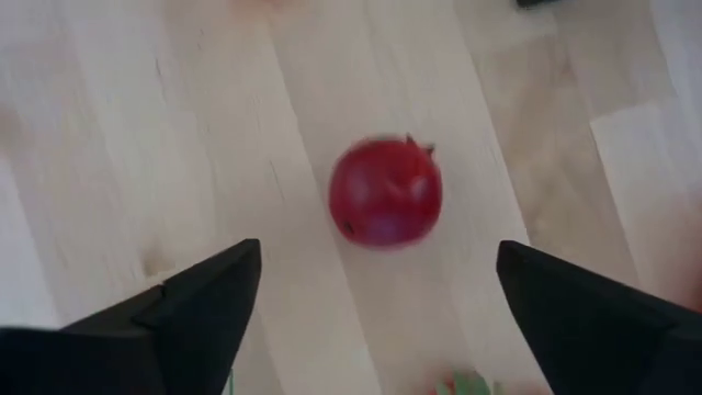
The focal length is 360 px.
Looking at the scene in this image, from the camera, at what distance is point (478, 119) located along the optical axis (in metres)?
0.179

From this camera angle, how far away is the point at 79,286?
0.572 ft

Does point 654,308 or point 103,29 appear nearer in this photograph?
point 654,308

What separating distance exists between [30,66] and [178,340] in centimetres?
19.0

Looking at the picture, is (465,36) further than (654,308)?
Yes

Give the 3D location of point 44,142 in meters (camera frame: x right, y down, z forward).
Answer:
(-0.150, -0.027, 0.174)

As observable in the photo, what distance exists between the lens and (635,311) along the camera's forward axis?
2.53 inches

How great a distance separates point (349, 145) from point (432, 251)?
6.7cm

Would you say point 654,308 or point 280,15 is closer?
point 654,308

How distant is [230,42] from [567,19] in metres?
0.171

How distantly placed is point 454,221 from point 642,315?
116 mm

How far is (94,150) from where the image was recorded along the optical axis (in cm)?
17.5

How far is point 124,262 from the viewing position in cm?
17.5

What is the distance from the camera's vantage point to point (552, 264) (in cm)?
8.6

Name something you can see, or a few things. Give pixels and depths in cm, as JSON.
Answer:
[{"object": "round dark red fruit", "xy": [386, 191], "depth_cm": 13.7}]

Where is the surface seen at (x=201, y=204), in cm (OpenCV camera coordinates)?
(-7.3, 0.4, 17.6)

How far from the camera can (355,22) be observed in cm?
17.8

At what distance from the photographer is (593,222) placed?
0.588 feet
